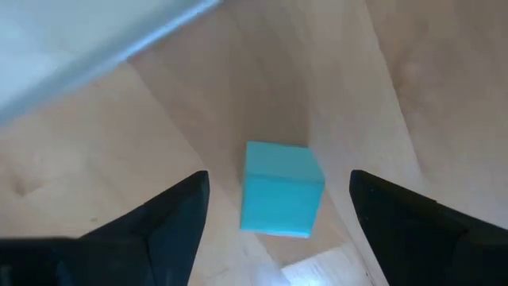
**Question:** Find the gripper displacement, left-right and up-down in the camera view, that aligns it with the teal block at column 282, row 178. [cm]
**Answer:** 0.1 centimeters right / 1.0 centimeters up

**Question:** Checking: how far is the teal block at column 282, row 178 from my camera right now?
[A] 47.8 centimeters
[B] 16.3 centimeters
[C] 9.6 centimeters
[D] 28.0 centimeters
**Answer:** C

